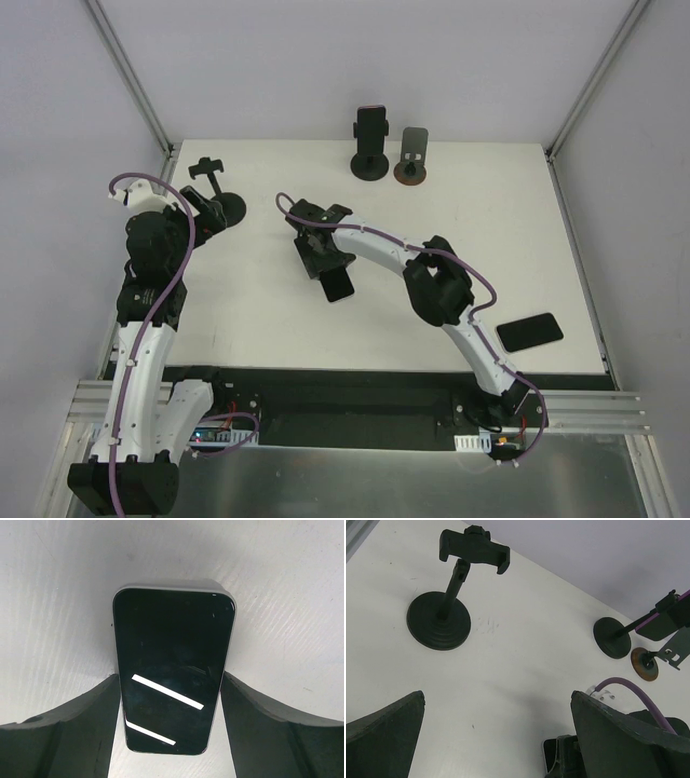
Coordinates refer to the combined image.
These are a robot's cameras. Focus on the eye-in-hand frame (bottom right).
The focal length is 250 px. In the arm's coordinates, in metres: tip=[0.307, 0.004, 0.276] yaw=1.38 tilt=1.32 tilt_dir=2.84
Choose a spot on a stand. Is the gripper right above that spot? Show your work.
Stand: pixel (447, 605)
Where the gripper would land: (424, 746)
Offset right in the image ≈ 0.000 m
Offset up in the image ≈ 0.207 m
Image right, in the arm's axes = (cos(yaw), sin(yaw)) = (cos(1.38), sin(1.38)) = (0.190, 0.982)
Image up, in the arm's axes = (-sin(yaw), cos(yaw)) = (-0.982, 0.190)
Move = offset right · image right + offset up · image up = 0.000 · (0.190, 0.982) + 0.207 · (-0.982, 0.190) = (-0.203, 0.039) m
New position = tip + move = (0.307, 0.004) + (-0.203, 0.039) = (0.104, 0.043) m
Length of the move = √((-0.203)² + 0.039²) = 0.207 m
Lined up (within 0.02 m)? 0.207 ≥ 0.02, so no
